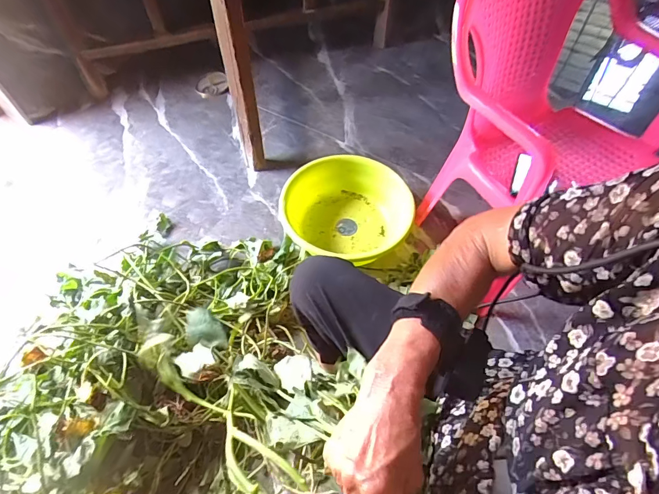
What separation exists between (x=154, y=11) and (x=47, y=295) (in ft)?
3.566

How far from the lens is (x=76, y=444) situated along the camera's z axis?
71.8cm

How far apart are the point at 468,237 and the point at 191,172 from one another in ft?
3.779

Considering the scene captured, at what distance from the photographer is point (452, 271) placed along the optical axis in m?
0.383

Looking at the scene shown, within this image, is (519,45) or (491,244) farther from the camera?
(519,45)

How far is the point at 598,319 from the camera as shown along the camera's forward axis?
276mm

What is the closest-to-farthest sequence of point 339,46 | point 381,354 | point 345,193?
point 381,354
point 345,193
point 339,46

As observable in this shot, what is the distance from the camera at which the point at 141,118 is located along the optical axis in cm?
152.6

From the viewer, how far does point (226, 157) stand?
141.3 centimetres

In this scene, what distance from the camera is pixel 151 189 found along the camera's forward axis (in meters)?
1.286

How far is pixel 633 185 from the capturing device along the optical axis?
27.4 centimetres

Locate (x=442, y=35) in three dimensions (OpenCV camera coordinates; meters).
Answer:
(0.676, -1.267, 2.336)

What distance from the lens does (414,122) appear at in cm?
155.8

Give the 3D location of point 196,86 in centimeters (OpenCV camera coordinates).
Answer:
(-56.4, -68.0, 166.0)

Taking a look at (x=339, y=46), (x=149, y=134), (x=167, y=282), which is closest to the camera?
(x=167, y=282)

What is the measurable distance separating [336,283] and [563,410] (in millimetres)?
349

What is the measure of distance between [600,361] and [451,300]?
0.462ft

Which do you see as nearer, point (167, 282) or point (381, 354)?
point (381, 354)

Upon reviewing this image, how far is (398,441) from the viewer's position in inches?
11.89

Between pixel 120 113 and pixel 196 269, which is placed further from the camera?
pixel 120 113

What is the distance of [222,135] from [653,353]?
1487mm

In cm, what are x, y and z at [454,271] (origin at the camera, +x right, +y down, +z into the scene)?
(12.3, 2.4, 38.2)

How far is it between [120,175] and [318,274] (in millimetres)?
1058
